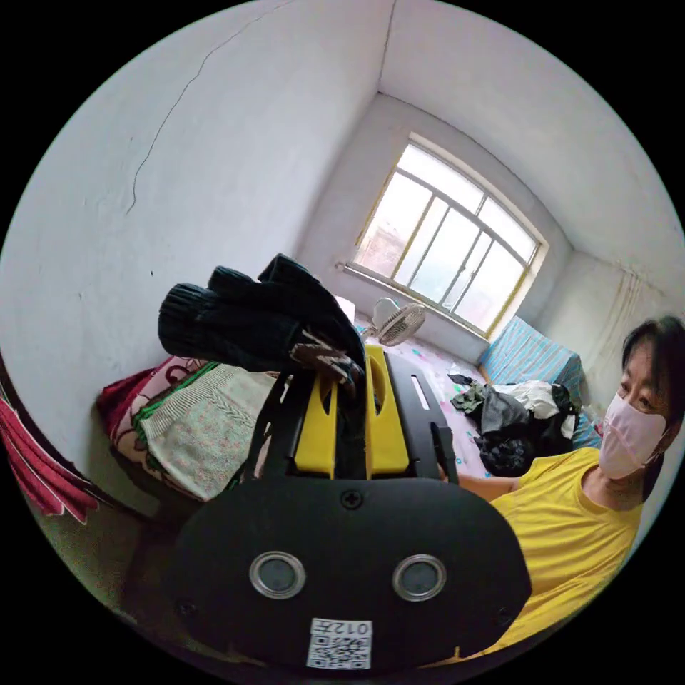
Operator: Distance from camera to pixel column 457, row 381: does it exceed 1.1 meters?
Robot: yes
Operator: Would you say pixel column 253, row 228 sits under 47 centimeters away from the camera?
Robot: no
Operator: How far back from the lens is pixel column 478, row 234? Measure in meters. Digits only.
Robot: 1.998
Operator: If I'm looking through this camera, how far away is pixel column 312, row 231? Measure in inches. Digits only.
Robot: 79.7
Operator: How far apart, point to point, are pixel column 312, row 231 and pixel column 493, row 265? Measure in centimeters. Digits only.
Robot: 241.4
